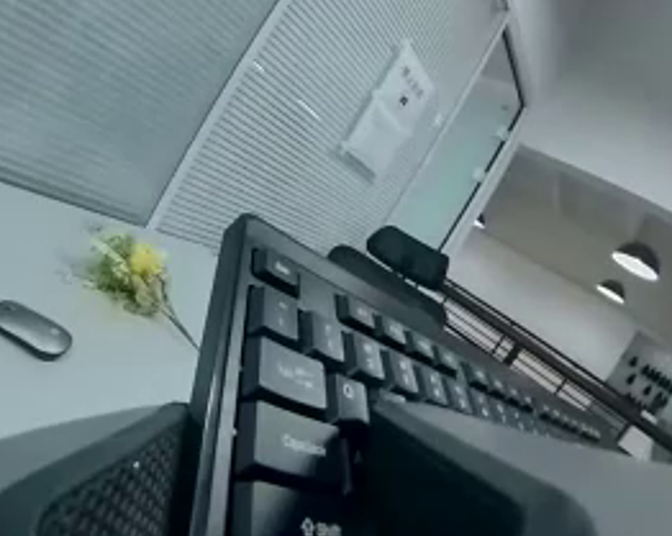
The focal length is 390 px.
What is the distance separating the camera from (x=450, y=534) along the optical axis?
7.2 centimetres

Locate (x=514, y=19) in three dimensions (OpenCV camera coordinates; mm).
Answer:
(952, -1235, 1688)

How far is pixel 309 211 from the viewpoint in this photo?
139.7 cm

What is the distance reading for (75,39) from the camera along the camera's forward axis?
58.5 centimetres

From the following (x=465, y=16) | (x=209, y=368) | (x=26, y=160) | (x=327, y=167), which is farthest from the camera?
(x=465, y=16)

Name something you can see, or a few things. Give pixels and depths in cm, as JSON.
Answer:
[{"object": "keyboard", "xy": [298, 516], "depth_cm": 8.6}]

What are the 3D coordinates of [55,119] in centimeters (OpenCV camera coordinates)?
(-58.3, -30.5, 64.1)

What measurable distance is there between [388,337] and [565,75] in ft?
10.425

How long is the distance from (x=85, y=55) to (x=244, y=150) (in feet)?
1.661

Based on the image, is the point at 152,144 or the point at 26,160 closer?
the point at 26,160

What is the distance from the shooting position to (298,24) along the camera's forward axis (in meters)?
0.936

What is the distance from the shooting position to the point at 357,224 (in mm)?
1672

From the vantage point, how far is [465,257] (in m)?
5.966

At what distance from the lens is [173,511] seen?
0.083m

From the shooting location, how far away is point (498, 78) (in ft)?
6.835

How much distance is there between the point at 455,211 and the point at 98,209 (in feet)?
7.062

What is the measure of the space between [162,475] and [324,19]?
1185 mm

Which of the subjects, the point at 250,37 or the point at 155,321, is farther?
the point at 250,37
